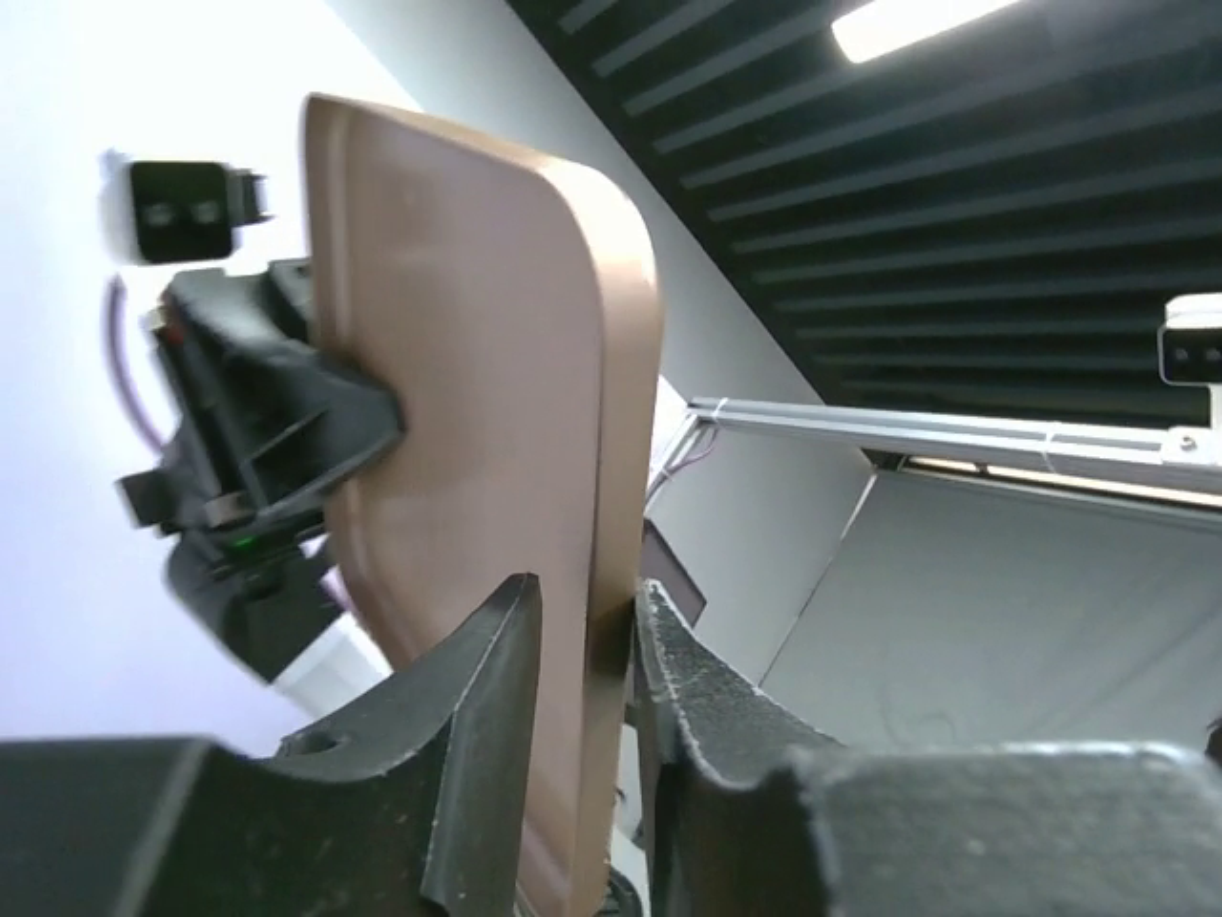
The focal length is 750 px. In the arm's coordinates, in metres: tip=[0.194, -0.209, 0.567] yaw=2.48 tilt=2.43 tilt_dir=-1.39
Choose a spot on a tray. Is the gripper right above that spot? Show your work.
Tray: at (478, 383)
Where the gripper would land: (582, 587)
Gap right in the image: about -0.052 m
Gap up in the image: about 0.025 m
Image right, in the arm's axes = (cos(yaw), sin(yaw)) = (cos(2.48), sin(2.48)) = (-0.789, 0.614)
Image up, in the arm's axes = (-sin(yaw), cos(yaw)) = (-0.614, -0.789)
Move = gap right * image right + gap up * image up = -0.052 * (-0.789, 0.614) + 0.025 * (-0.614, -0.789) = (0.026, -0.052) m
New position = tip + move = (0.194, -0.209) + (0.026, -0.052) = (0.220, -0.261) m
Distance to move = sqrt(0.026^2 + (-0.052)^2) = 0.058 m
Lined up (within 0.02 m)? 0.058 >= 0.02, so no
